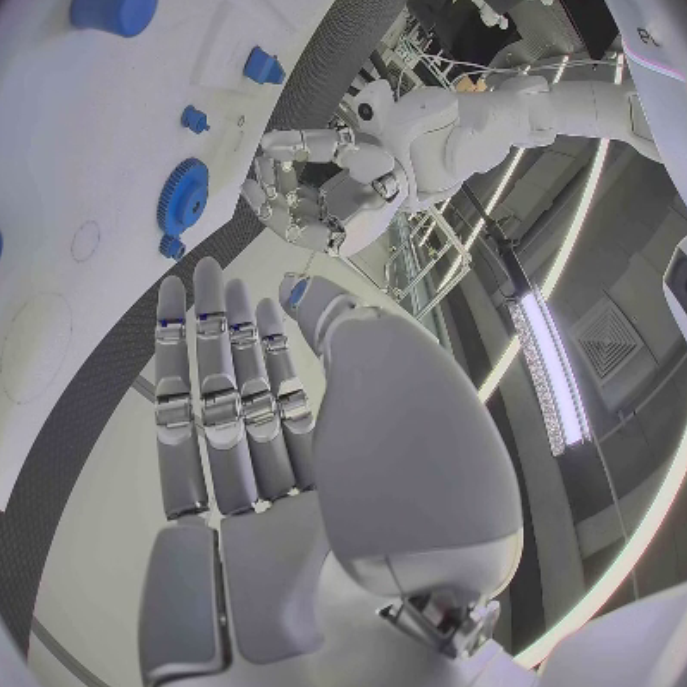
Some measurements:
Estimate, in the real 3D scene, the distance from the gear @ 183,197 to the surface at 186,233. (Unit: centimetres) 7.5 cm.
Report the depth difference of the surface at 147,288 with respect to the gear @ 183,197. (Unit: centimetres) 3.0 cm.
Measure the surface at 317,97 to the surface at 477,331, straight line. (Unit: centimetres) 267.9 cm.
